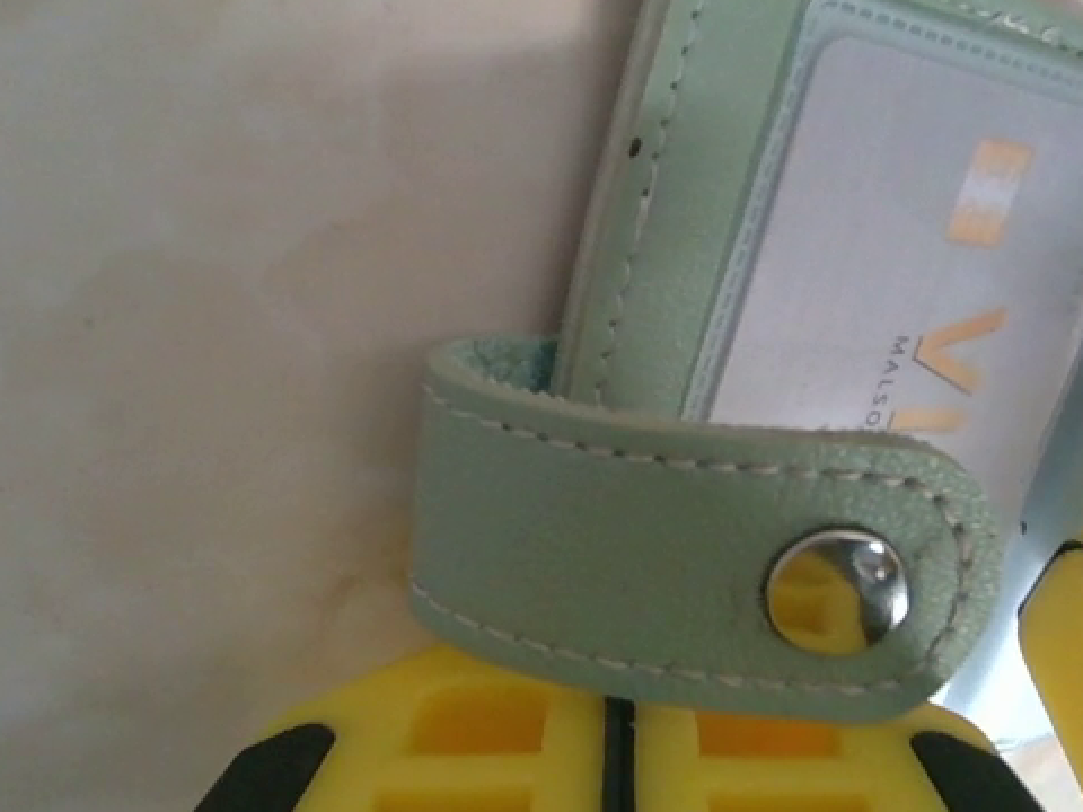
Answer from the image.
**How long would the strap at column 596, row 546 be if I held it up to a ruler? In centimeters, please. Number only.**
4.3

